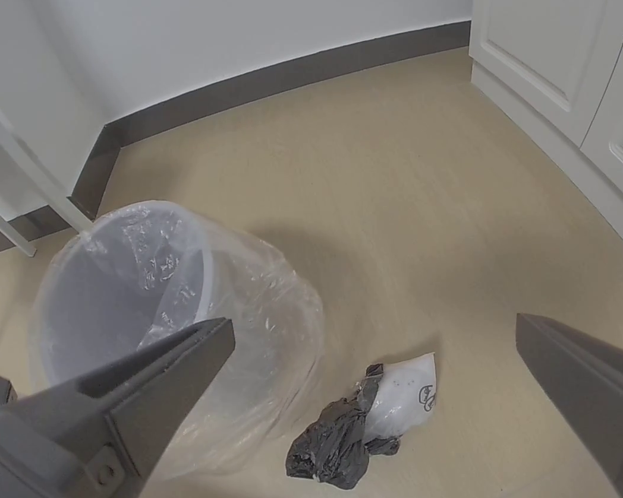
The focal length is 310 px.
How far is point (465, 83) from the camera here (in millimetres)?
683

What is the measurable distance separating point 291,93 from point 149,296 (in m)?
0.680

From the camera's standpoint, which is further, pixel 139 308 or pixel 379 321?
pixel 379 321

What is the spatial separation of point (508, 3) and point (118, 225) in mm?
755

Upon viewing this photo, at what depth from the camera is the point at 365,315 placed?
1.543 feet

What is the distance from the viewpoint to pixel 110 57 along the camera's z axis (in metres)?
0.649

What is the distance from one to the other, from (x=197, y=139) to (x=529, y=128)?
0.850 metres

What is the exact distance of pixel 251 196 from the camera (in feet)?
2.131

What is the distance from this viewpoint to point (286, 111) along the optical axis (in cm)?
78.1

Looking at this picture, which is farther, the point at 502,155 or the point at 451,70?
the point at 451,70

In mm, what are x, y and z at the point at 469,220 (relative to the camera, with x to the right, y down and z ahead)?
(275, -41, 495)

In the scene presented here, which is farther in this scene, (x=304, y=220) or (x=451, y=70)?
(x=451, y=70)

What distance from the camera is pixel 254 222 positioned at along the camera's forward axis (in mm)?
611

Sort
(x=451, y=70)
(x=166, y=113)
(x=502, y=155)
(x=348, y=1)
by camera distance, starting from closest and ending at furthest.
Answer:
(x=502, y=155), (x=348, y=1), (x=451, y=70), (x=166, y=113)

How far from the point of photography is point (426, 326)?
436 mm

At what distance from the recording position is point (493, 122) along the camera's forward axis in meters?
0.590

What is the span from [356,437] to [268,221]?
40.8 cm

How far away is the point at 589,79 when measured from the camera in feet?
1.007

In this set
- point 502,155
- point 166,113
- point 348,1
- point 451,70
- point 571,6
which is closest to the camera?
point 571,6

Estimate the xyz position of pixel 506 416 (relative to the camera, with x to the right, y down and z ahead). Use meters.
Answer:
(0.240, 0.236, 0.347)

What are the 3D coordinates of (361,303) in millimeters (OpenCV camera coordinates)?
(75, 85, 482)

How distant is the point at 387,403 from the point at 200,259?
254 millimetres

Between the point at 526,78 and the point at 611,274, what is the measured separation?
40.7cm
